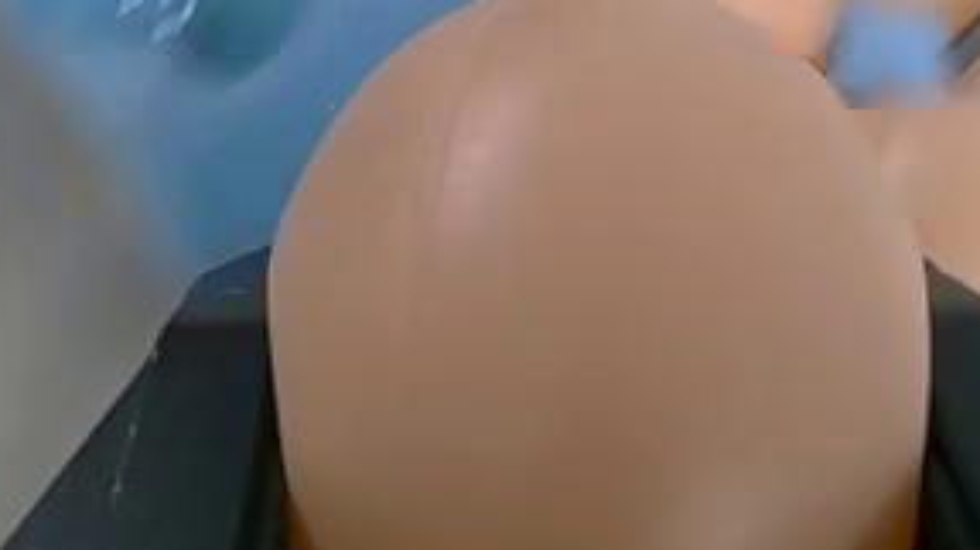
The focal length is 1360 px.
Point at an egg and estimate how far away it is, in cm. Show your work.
Position in the image: (602, 326)
Endpoints: (281, 428), (923, 428)
Size in the image = 923 − 281 = 642 px
Physical size ≈ 3.2 cm
Distance = focal length × physical size / size in the image = 1360 × 3.2 / 642 = 6.8 cm
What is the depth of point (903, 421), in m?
0.067
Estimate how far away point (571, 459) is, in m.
0.063
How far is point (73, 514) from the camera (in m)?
0.063
